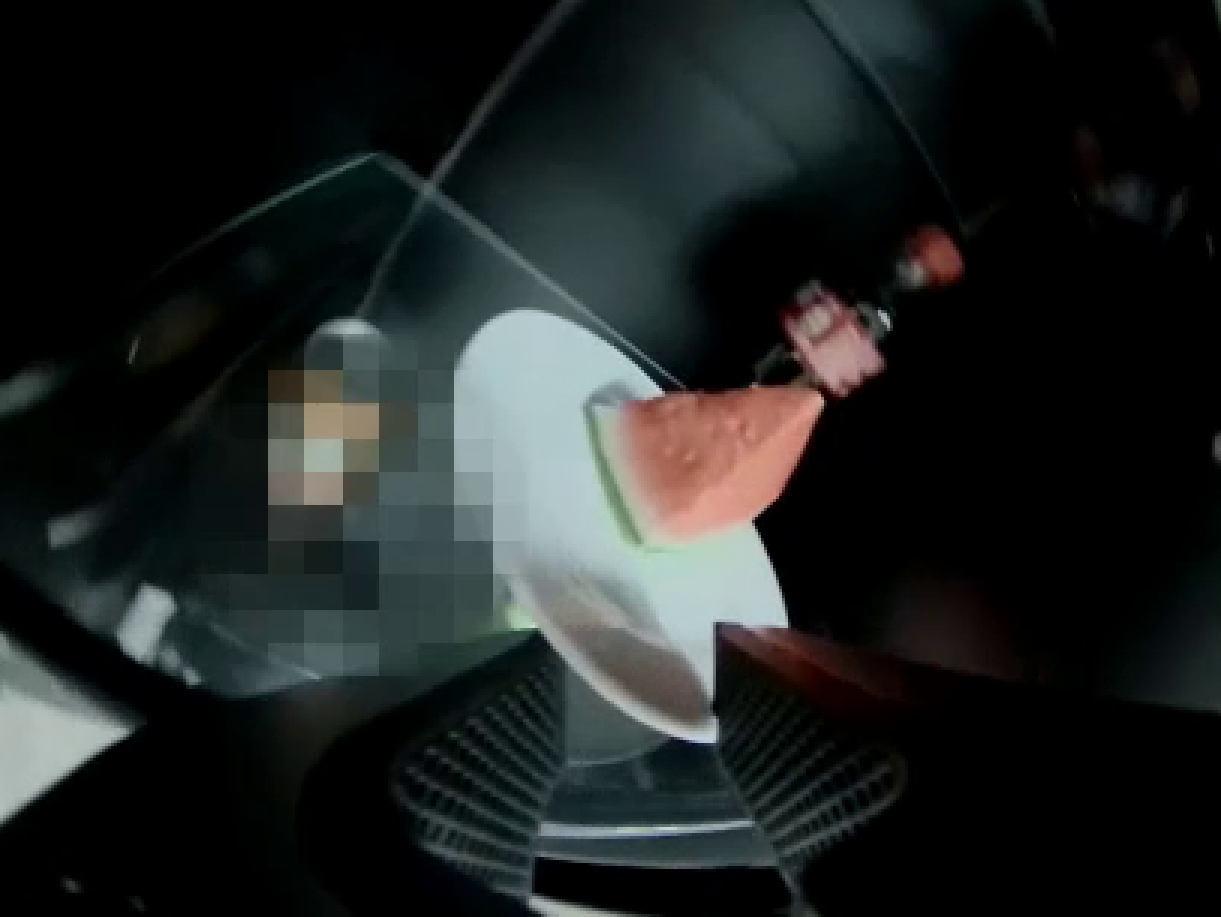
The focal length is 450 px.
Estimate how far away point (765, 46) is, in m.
0.185
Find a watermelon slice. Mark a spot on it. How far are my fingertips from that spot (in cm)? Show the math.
Where the fingertips would meet: at (682, 617), depth ≈ 11.0 cm
Watermelon slice: at (690, 461), depth ≈ 13.5 cm
Forward = object depth − fingertip depth = 13.5 − 11.0 = 2.5 cm
Right of the fingertips ≈ 0.4 cm
Down from the fingertips ≈ -3.8 cm
Total distance = √(forward² + right² + down²) = √(2.5² + 0.4² + (-3.8)²) = 4.6 cm
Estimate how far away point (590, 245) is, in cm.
24.3
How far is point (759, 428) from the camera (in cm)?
13.3
